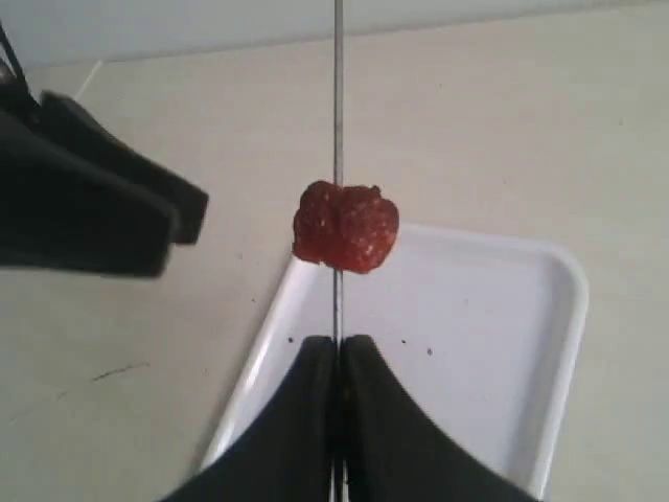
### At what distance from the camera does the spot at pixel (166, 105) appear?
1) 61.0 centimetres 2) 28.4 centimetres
1

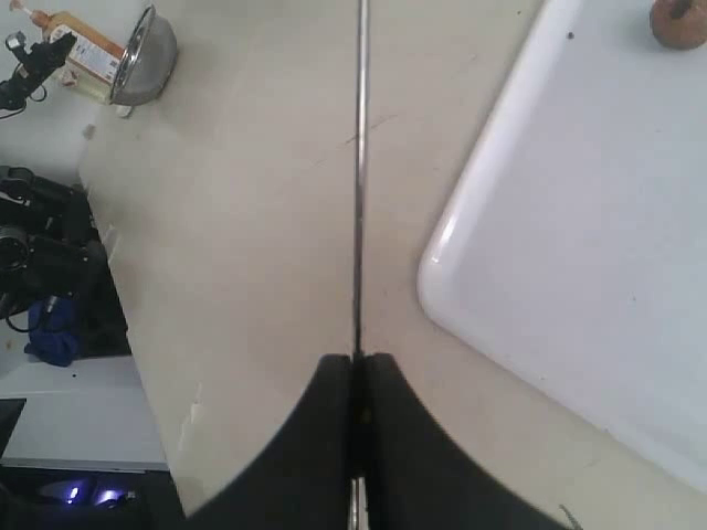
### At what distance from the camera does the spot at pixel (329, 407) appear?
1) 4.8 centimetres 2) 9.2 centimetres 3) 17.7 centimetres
2

